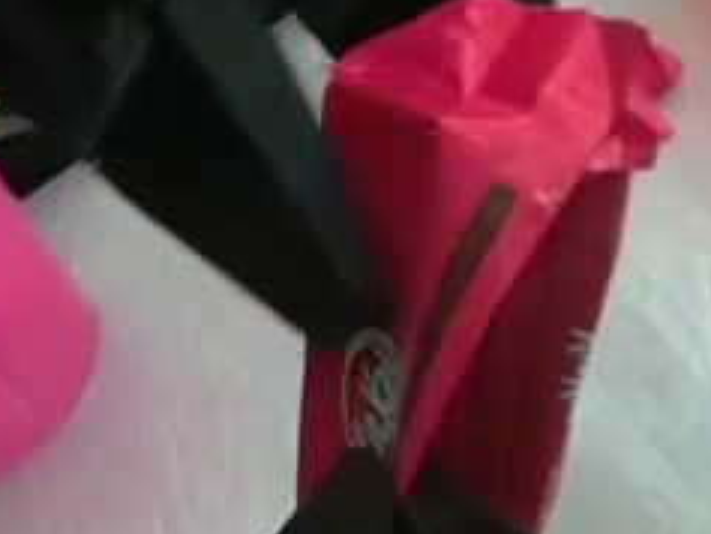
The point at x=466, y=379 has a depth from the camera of 10 centimetres.
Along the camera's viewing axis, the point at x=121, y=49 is 10 centimetres out.
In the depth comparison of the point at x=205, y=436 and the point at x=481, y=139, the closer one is the point at x=481, y=139.
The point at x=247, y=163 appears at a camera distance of 10 centimetres.
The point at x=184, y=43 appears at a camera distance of 10 centimetres.
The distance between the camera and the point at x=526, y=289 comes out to 10 centimetres.
